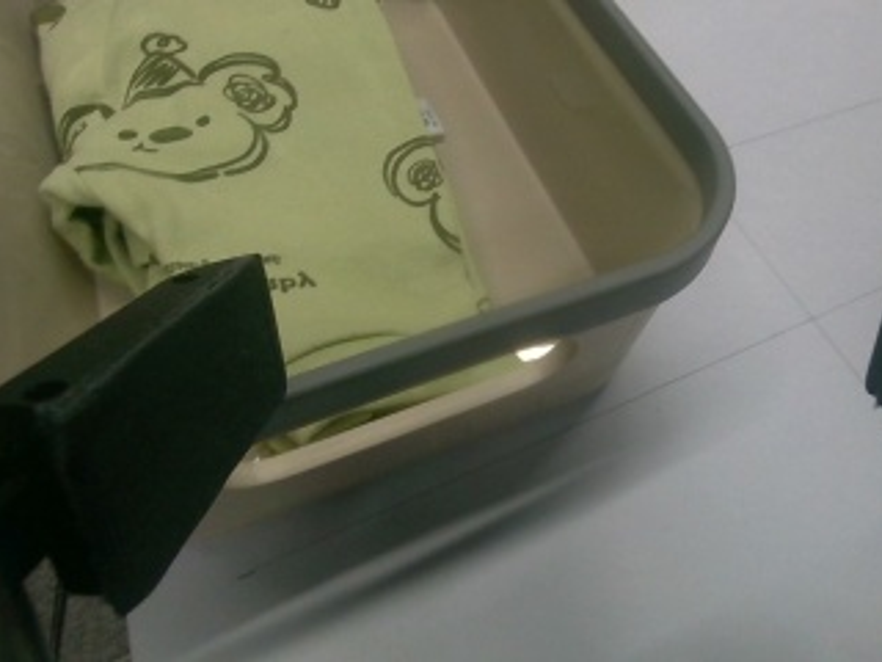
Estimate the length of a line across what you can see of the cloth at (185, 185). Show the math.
Real size ~ 12.4 cm
Opposite edges: (57, 227), (416, 111)
Size in pixels = sqrt((416 - 57)**2 + (227 - 111)**2) = 377 px
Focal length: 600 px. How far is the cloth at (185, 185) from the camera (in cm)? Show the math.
Depth = focal length * real size / size in pixels = 600 * 12.4 / 377 = 19.7 cm
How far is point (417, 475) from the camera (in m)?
0.192
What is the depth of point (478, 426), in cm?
18.3
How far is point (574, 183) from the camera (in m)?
0.228
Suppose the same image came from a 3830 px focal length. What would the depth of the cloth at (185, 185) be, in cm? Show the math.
Depth = focal length * real size / size in pixels = 3830 * 12.4 / 377 = 126.0 cm
